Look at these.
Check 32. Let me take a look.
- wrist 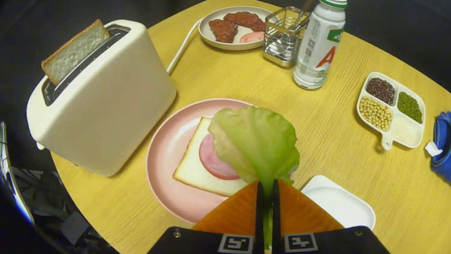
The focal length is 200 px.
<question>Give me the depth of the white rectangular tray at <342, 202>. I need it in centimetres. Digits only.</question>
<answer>21.6</answer>
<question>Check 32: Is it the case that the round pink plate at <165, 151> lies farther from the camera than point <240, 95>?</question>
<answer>no</answer>
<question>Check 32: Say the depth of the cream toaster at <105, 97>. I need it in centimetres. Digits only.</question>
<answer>21.6</answer>
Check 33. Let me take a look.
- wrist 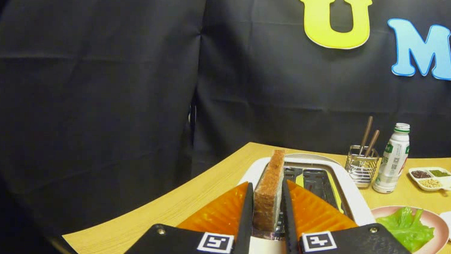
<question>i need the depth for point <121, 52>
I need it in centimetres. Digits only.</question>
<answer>57.7</answer>
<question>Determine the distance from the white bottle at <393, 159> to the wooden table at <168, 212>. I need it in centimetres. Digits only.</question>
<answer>52.0</answer>
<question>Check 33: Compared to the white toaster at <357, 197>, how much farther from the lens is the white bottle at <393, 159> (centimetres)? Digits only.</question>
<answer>17.3</answer>
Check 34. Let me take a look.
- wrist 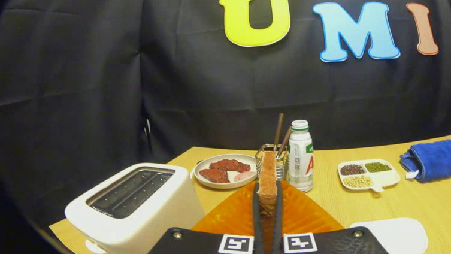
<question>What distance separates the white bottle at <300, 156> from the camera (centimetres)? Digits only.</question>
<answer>41.1</answer>
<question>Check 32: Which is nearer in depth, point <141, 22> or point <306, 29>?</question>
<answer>point <306, 29></answer>
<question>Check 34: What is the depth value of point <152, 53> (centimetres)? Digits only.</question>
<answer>88.5</answer>
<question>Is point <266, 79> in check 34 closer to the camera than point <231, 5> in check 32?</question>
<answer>no</answer>
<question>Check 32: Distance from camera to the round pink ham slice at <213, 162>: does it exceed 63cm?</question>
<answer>no</answer>
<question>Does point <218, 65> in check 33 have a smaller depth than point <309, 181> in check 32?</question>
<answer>no</answer>
